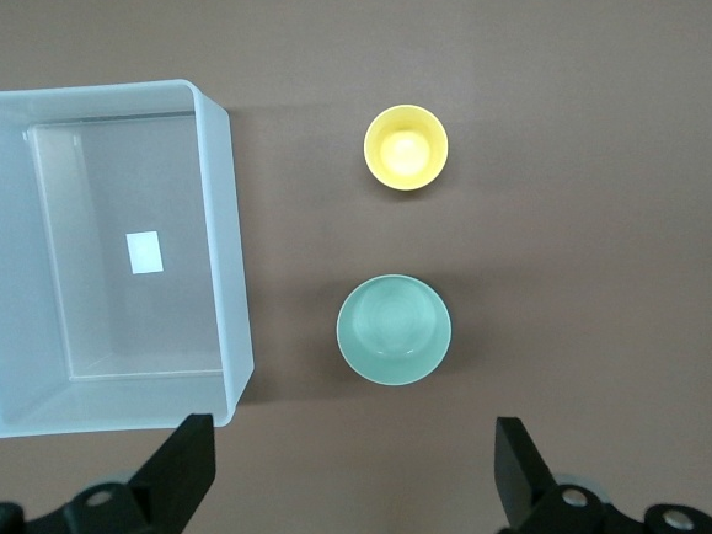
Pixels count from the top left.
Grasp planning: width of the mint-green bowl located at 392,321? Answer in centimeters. 12.2 centimeters.
